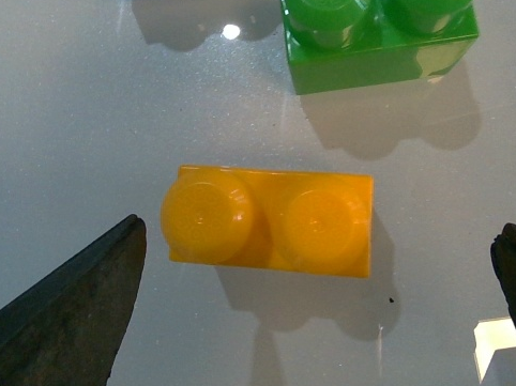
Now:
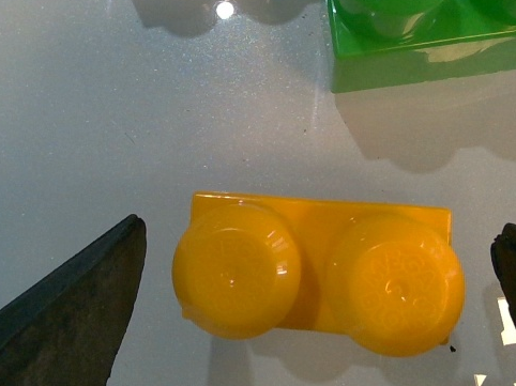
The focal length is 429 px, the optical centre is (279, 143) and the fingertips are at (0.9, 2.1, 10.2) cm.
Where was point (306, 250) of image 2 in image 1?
[262, 207]
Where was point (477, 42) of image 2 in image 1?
[395, 51]
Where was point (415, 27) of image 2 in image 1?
[347, 40]
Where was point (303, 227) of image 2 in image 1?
[261, 190]
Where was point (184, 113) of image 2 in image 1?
[178, 112]
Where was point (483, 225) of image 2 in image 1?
[420, 202]
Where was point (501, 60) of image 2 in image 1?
[421, 66]
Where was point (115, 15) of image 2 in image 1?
[123, 34]
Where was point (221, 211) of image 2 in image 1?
[197, 174]
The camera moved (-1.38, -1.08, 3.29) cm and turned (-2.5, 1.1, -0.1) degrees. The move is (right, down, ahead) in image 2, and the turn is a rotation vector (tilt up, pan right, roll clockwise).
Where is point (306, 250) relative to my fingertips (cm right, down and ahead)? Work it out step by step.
In image 1: (262, 207)
Lens distortion: small
Corrected for the turn = (262, 207) rotated by (2.5, -1.1, 0.1) degrees = (254, 188)
Parallax in y = 188 - 250 = -62 px
Pixels from centre = 188 - 143 = 45 px
Depth = (focal length * move down - pixels from centre * move ahead) / parallax = (429 * (-1.08) - 45 * 3.29) / (-62) = (-463.32 - 148.05) / (-62) = -611.37 / (-62) = 9.9 cm
Right of the camera = (x - centre x) * depth / focal length = (306 - 279) * 9.9 / 429 = 0.6 cm
Down from the camera = (y - centre y) * depth / focal length = (250 - 143) * 9.9 / 429 = 2.5 cm
Offset = (right, down, depth) - fingertips = (0.6, 2.5, 9.9) - (0.9, 2.1, 10.2) = (-0.3, 0.4, -0.3) cm
Would closing now pinch that exact spot? yes
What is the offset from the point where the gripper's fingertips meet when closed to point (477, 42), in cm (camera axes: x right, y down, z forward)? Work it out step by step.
In image 1: (395, 51)
Lens distortion: small
Corrected for the turn = (395, 51) rotated by (2.5, -1.1, 0.1) degrees = (388, 32)
Parallax in x = 388 - 477 = -89 px
Pixels from centre = 388 - 279 = 109 px
Depth = (focal length * move right - pixels from centre * move ahead) / parallax = (429 * (-1.38) - 109 * 3.29) / (-89) = (-592.02 - 358.61) / (-89) = -950.63 / (-89) = 10.7 cm
Right of the camera = (x - centre x) * depth / focal length = (477 - 279) * 10.7 / 429 = 4.9 cm
Down from the camera = (y - centre y) * depth / focal length = (42 - 143) * 10.7 / 429 = -2.5 cm
Offset = (right, down, depth) - fingertips = (4.9, -2.5, 10.7) - (0.9, 2.1, 10.2) = (4.0, -4.6, 0.5) cm
Would closing now pinch that exact spot? no
